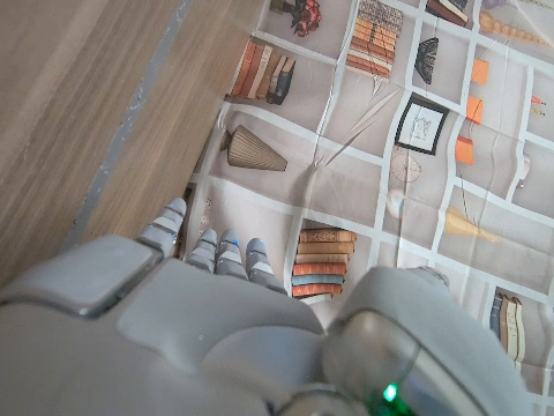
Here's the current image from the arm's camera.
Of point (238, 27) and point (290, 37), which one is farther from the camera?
point (290, 37)
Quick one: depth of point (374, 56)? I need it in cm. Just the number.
60.1
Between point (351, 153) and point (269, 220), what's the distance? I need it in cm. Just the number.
22.2
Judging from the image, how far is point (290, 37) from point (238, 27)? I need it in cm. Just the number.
17.6
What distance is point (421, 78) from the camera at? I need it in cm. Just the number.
61.4
